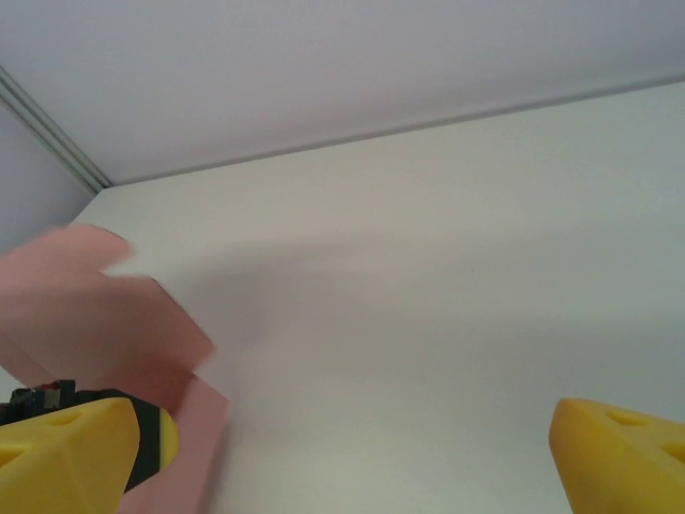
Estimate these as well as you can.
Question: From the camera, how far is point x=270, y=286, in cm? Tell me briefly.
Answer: In camera coordinates, point x=270, y=286 has a depth of 43.9cm.

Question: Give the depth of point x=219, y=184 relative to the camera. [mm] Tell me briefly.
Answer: The distance from the camera to point x=219, y=184 is 640mm.

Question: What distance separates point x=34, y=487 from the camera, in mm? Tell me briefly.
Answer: In this image, the depth of point x=34, y=487 is roughly 64mm.

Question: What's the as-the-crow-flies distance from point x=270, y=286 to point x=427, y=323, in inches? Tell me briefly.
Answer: The straight-line distance between point x=270, y=286 and point x=427, y=323 is 7.1in.

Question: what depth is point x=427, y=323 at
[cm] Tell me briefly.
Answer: The camera is separated from point x=427, y=323 by 33.5cm.

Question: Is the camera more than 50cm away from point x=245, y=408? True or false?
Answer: False

